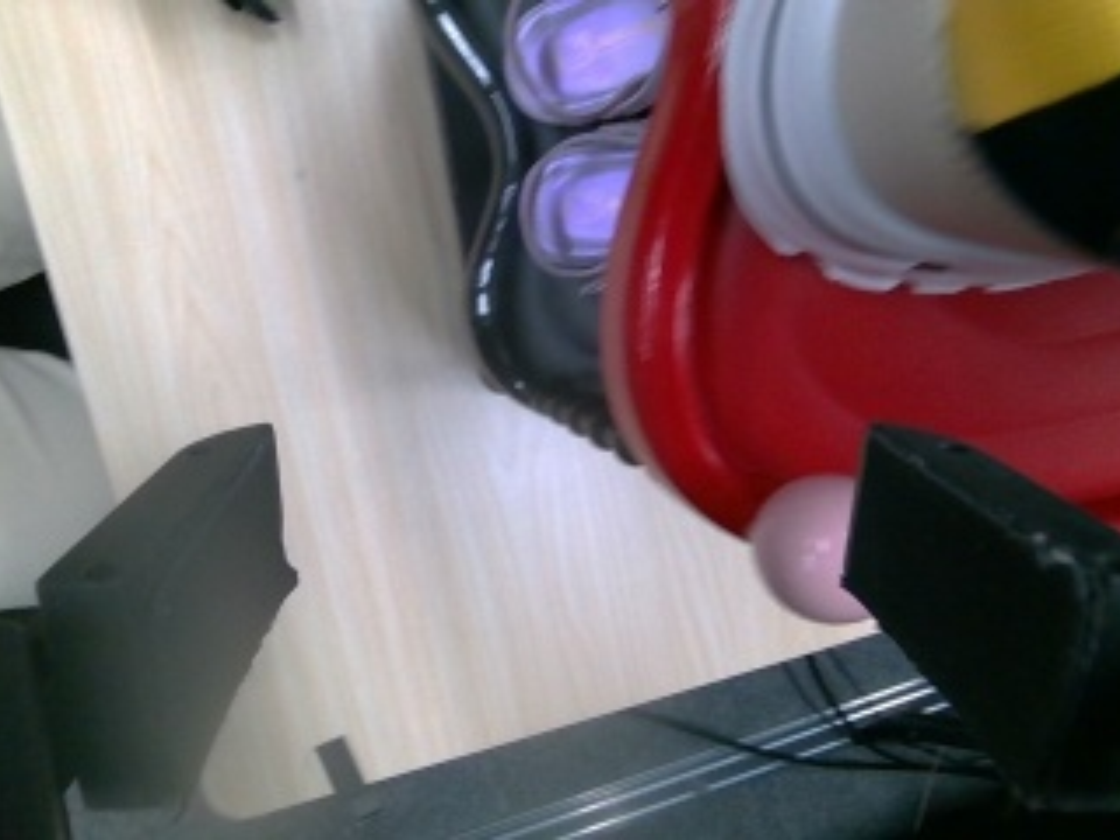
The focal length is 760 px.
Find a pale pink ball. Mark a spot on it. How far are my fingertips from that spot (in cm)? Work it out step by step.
Where the fingertips would meet: pixel (559, 463), depth: about 11.2 cm
Pale pink ball: pixel (806, 544), depth: about 15.1 cm
Ahead = object depth - fingertip depth = 15.1 - 11.2 = 3.9 cm
Right of the fingertips: about 5.2 cm
Down from the fingertips: about 1.8 cm
Straight-line distance = sqrt(ahead^2 + right^2 + down^2) = sqrt(3.9^2 + 5.2^2 + 1.8^2) = 6.7 cm
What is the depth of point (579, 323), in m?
0.374
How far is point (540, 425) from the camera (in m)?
0.495
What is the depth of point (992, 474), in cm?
8.0
